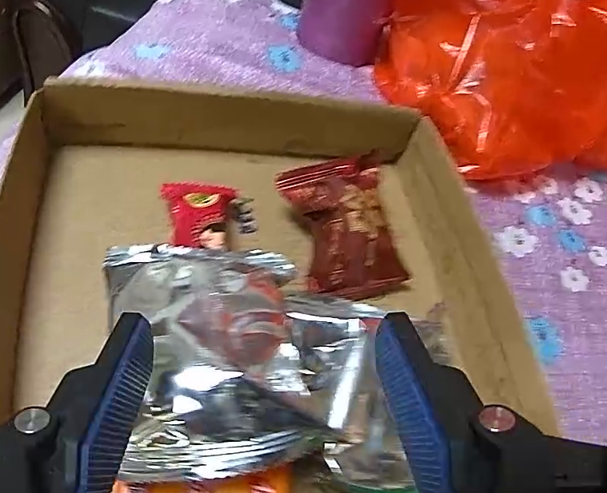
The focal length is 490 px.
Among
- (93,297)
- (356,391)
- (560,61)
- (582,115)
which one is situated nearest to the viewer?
(356,391)

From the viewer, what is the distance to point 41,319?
17.8cm

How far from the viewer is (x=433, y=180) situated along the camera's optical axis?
252 millimetres

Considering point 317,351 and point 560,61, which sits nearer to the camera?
point 317,351

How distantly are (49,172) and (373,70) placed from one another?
227 millimetres

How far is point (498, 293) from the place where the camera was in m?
0.21

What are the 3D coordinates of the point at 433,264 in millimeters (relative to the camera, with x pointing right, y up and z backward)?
(67, -10, -246)

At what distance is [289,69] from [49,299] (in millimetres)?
209

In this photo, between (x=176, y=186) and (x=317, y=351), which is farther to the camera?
(x=176, y=186)

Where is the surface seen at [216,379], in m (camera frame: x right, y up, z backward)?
(-0.024, -0.037, -0.131)

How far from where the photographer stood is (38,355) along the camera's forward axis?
6.67 inches

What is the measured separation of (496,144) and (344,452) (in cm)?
19.9

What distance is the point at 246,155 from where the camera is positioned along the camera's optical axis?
0.26m

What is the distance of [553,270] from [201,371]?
0.718 feet

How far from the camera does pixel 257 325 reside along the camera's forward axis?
155 mm

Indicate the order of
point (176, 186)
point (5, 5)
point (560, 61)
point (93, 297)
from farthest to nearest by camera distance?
point (5, 5) → point (560, 61) → point (176, 186) → point (93, 297)

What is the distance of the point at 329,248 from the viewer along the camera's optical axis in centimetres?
20.8

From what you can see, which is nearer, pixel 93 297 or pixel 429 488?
pixel 429 488

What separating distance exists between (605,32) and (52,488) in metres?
0.33

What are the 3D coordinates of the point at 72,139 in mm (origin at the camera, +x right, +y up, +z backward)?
(-117, 53, -226)

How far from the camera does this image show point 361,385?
167 mm

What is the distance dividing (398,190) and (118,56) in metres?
0.19

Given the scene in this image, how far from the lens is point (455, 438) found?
7.9cm
